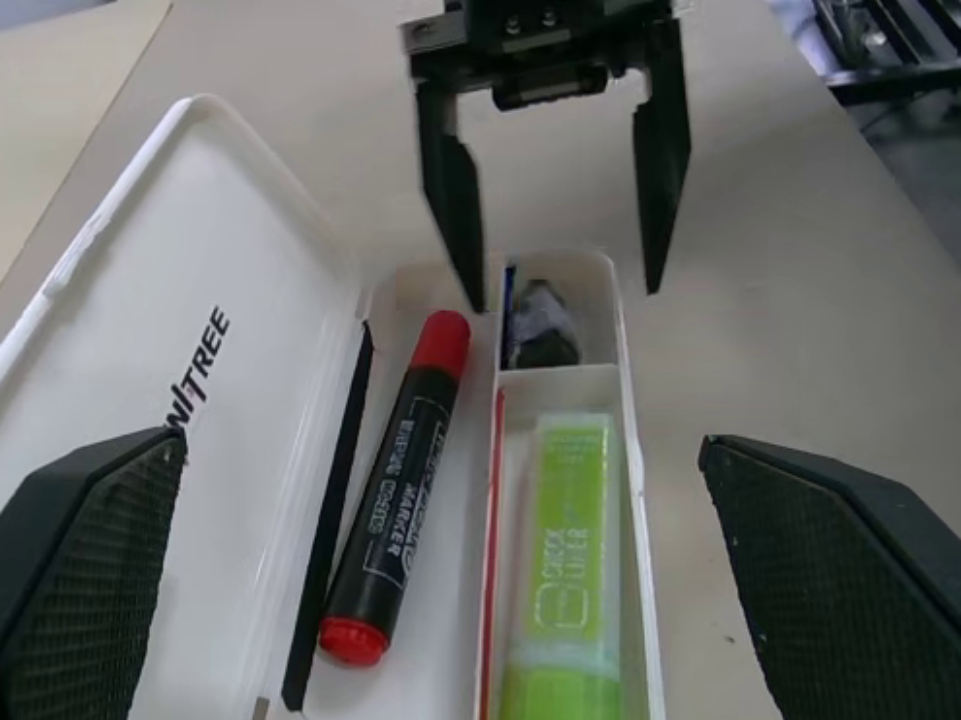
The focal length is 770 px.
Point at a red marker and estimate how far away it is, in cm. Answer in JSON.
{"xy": [397, 491], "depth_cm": 21.4}
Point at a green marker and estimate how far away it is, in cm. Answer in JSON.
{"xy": [556, 660], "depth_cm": 17.3}
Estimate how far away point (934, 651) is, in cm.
6.1
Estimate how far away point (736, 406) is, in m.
0.229
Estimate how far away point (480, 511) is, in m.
0.227
